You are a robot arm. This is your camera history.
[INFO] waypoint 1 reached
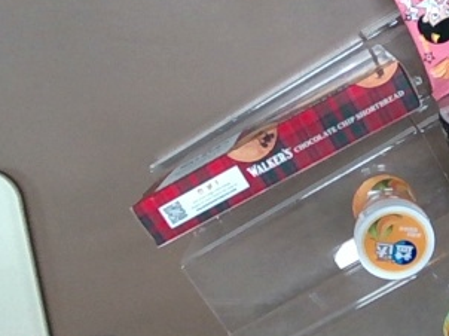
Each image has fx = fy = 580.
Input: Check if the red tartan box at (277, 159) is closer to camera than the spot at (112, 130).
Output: yes
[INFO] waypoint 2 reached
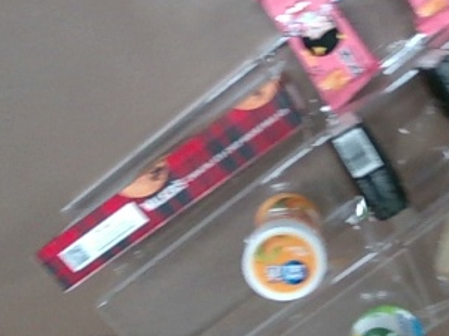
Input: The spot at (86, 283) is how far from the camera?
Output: approx. 24.1 inches
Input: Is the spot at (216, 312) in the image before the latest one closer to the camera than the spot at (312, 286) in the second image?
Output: no
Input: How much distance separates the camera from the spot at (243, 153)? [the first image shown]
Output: approx. 17.5 inches
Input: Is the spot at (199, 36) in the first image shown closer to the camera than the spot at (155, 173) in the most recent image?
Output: no
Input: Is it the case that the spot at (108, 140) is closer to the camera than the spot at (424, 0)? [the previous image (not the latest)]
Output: no
